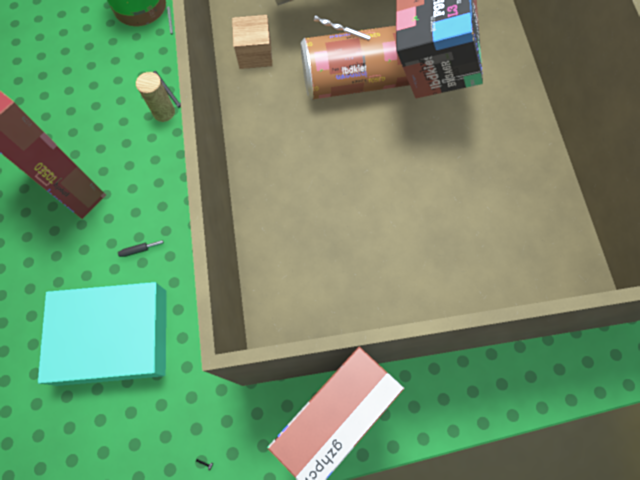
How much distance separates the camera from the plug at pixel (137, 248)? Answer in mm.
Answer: around 545 mm
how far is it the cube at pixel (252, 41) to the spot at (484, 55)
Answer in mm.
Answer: around 280 mm
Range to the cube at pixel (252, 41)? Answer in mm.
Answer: around 589 mm
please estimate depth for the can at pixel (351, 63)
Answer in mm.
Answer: around 554 mm
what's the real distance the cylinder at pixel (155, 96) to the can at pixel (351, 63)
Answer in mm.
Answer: around 216 mm
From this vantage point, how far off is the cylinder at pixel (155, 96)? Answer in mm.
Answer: around 560 mm
